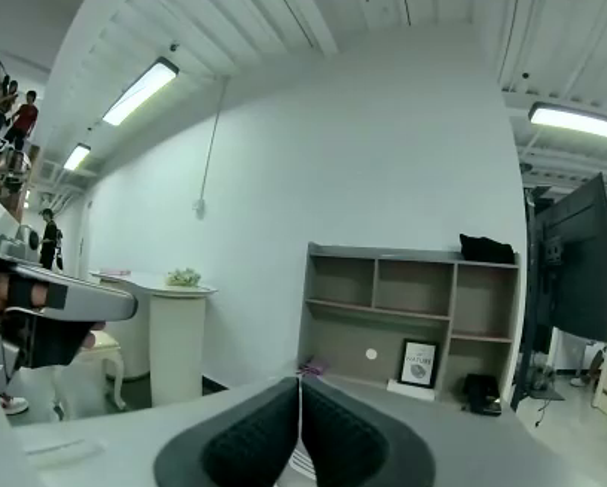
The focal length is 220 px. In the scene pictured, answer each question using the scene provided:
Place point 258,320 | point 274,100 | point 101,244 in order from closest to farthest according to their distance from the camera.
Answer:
point 258,320, point 274,100, point 101,244

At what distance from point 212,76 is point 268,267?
194.0cm

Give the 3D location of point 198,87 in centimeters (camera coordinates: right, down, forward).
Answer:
(-103.6, -159.6, 192.8)

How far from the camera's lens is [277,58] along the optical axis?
156.1 centimetres

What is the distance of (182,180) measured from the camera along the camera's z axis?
69.88 inches

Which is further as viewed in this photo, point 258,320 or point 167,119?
point 167,119

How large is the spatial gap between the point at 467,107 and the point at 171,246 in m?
2.174

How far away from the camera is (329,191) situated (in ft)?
3.792

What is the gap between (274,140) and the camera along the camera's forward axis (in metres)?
1.384

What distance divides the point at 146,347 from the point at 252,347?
2.723 ft

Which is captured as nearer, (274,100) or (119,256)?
(274,100)

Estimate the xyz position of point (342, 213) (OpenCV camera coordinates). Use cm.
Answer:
(19.4, -14.9, 110.4)

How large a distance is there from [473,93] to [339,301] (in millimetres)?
1285

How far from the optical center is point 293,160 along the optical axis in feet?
4.230

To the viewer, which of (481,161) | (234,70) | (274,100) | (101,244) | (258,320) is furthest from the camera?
(101,244)

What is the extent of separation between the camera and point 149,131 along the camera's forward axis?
2.342 metres

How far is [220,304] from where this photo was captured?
1355 millimetres

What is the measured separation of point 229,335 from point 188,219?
95.4 centimetres

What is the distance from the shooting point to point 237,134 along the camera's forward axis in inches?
61.33

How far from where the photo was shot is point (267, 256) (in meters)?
1.257

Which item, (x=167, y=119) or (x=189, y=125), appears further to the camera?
(x=167, y=119)

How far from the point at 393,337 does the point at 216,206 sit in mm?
1361

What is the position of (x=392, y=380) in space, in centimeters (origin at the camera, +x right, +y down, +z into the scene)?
(39.6, 59.7, 84.9)
